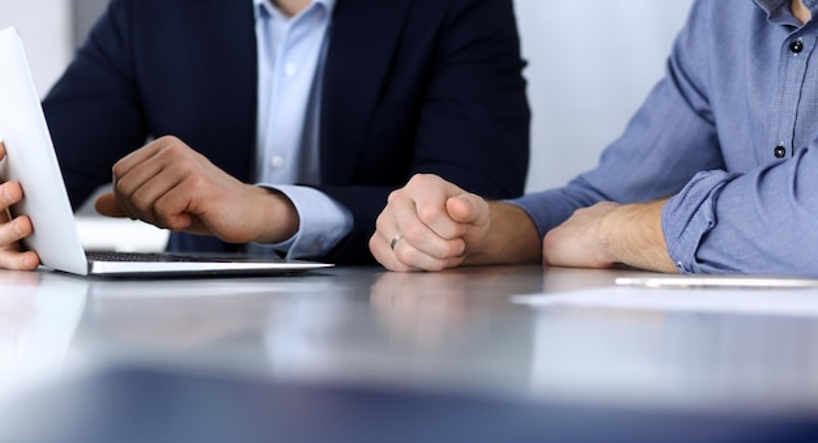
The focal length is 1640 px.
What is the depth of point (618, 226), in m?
1.672
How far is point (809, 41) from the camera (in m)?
1.741
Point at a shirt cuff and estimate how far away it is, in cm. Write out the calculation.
Position in the image: (691, 217)
Edges: (676, 265), (710, 171)
Apparent size = √((710 − 676)² + (265 − 171)²) = 100 px
Real size ≈ 9.5 cm
Distance = focal length × real size / apparent size = 1640 × 9.5 / 100 = 155.8 cm
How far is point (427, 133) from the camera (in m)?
2.187
